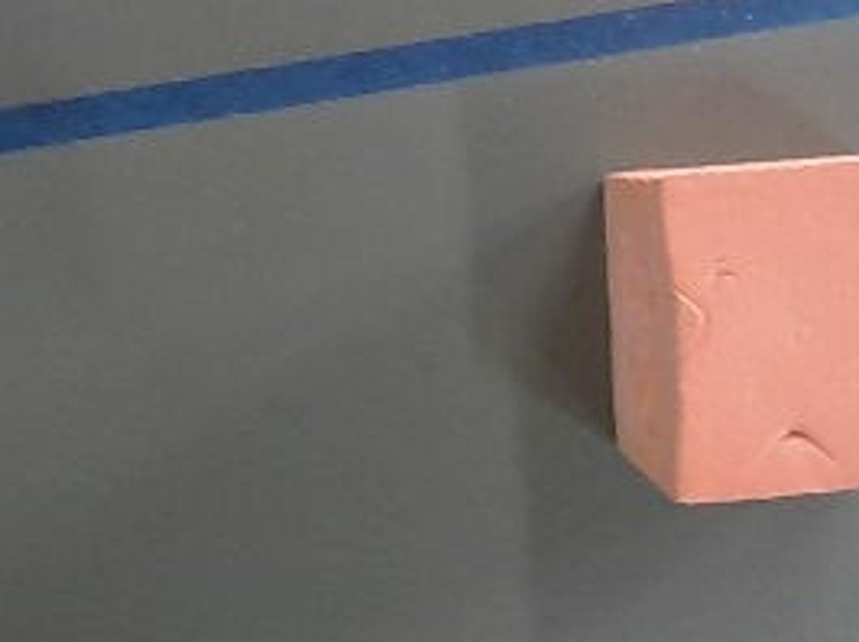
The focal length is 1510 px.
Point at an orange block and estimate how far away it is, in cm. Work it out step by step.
Pixel: (786, 296)
Edges: (783, 163), (799, 490)
Size in pixels = √((799 − 783)² + (490 − 163)²) = 327 px
Real size ≈ 5.9 cm
Distance from the camera = focal length × real size / size in pixels = 1510 × 5.9 / 327 = 27.2 cm
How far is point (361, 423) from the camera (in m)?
0.311
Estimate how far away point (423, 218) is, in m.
0.311
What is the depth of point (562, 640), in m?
0.317
